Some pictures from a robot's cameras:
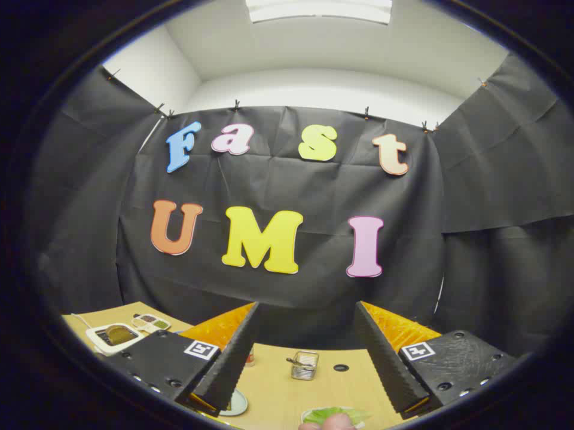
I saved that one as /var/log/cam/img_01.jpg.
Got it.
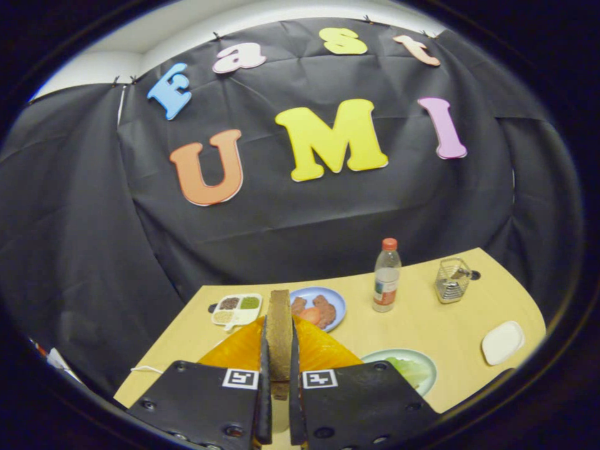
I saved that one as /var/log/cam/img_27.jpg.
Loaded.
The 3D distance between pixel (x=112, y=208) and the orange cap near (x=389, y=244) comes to 1.02 m.
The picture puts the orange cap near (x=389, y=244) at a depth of 0.42 m.
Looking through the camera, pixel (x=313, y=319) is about 0.48 m away.
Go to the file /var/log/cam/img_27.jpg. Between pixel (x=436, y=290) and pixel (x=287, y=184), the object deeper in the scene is pixel (x=287, y=184).
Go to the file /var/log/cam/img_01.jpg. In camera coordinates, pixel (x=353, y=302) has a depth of 0.75 m.
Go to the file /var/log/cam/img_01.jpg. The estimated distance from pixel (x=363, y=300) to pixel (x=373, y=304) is 0.06 m.
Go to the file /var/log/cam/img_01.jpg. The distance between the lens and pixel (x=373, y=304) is 0.74 m.
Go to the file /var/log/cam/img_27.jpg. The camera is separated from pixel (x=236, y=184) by 0.76 m.
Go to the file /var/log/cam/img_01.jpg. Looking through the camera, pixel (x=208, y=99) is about 1.26 m away.
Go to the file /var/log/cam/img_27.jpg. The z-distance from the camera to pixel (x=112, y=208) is 0.58 m.
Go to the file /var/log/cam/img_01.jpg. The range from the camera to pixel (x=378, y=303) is 0.73 m.
